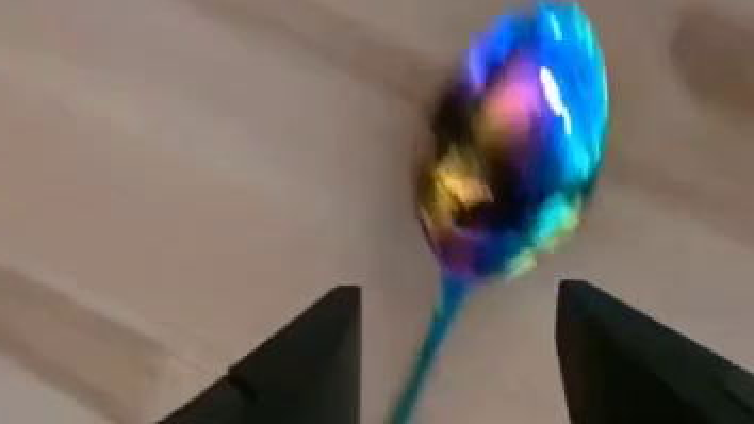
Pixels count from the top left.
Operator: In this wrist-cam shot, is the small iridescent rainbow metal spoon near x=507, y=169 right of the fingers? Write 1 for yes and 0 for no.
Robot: 1
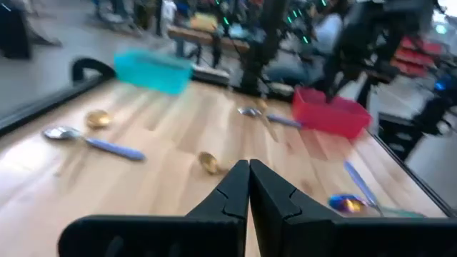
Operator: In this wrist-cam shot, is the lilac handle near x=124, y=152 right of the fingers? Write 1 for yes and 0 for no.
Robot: 0
